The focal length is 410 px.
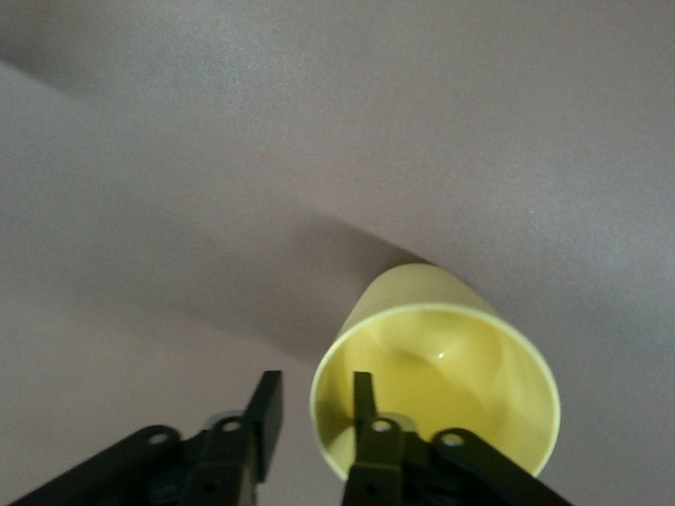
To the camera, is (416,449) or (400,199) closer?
(416,449)

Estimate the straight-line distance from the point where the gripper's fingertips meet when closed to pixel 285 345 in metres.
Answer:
0.057

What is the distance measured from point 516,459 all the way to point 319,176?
0.457 ft

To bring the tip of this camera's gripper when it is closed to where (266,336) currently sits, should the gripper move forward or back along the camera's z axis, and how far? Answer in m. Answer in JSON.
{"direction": "forward", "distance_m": 0.051}

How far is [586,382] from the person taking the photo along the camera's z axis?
8.17 inches

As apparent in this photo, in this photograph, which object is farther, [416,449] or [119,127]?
[119,127]

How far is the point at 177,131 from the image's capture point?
19.4 cm

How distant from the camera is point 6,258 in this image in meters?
0.217

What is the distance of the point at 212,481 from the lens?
0.088 m

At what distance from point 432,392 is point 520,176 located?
4.19 inches

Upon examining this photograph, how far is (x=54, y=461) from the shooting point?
0.807 feet

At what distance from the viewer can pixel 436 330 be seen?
203mm

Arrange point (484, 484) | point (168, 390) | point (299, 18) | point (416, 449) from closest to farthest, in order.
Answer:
point (484, 484) < point (416, 449) < point (299, 18) < point (168, 390)

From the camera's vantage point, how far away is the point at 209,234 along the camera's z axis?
20.5 cm

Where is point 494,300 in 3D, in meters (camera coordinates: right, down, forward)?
(0.076, 0.021, 0.201)

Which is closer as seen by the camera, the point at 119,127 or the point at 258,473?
the point at 258,473

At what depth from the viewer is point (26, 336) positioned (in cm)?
22.7

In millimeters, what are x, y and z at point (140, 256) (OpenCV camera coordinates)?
(-103, 0, 210)

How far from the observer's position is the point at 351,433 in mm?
138

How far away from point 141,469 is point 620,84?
22.6cm

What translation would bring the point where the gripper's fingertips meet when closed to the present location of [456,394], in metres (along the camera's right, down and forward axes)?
(0.060, -0.003, 0.012)

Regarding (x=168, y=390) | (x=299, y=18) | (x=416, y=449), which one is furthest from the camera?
(x=168, y=390)

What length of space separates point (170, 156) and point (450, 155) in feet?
0.438

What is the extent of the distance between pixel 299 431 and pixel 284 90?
0.586 ft

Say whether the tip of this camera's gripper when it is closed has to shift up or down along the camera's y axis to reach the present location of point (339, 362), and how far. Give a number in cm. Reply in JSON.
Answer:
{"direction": "up", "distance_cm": 2.2}

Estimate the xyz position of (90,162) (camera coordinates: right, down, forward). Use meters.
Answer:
(-0.124, -0.047, 0.201)

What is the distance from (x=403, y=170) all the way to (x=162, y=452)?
14.6 centimetres
